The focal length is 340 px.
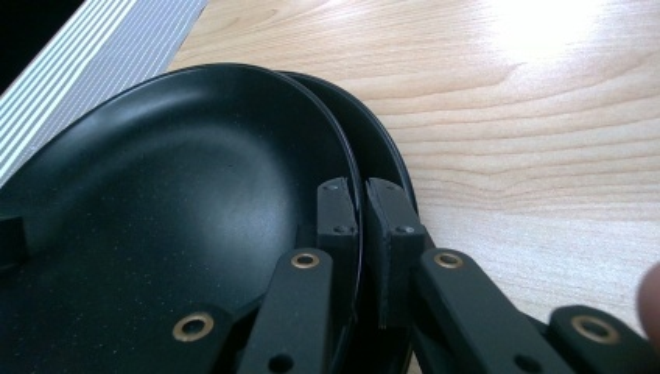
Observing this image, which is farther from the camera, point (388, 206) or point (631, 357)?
point (388, 206)

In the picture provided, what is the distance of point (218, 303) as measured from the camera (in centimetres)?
14.0

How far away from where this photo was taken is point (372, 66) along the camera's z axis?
21.1cm

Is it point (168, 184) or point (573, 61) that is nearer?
point (573, 61)

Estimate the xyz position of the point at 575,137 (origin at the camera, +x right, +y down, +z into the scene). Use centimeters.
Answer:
(10.5, -2.1, 14.3)

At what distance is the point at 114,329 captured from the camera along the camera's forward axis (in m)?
0.151

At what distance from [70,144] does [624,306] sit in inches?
10.73

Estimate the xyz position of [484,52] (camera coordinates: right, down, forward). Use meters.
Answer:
(0.085, -0.073, 0.184)

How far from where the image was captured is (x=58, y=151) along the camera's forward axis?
19.6 cm

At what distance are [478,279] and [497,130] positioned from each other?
0.115 metres

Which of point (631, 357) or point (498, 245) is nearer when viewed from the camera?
point (631, 357)

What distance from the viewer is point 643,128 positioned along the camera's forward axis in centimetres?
13.5

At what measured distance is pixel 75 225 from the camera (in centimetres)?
19.2

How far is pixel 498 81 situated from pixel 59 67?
20.05 inches

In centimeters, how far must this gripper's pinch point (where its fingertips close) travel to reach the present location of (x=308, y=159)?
5.1

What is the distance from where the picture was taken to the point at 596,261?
119 mm

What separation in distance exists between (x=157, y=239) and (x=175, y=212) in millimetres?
16

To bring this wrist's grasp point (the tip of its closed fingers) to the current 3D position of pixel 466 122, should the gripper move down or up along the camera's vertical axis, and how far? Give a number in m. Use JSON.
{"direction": "up", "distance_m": 0.038}

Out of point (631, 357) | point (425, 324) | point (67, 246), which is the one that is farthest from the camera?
point (67, 246)

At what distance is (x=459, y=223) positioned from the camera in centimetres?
14.3

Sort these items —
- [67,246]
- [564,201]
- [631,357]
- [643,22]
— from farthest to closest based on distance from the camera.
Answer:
[67,246] → [643,22] → [564,201] → [631,357]

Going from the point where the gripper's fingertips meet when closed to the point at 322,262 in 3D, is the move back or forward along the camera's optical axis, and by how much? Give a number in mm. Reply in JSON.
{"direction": "back", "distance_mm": 43}

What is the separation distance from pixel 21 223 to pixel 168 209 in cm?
7.4

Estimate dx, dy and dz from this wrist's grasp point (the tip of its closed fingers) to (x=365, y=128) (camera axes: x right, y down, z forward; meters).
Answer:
(0.006, -0.031, 0.031)

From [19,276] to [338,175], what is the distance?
18.1 cm

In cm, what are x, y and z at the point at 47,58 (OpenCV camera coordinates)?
(-38.8, -17.6, 46.3)

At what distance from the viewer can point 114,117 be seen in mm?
203
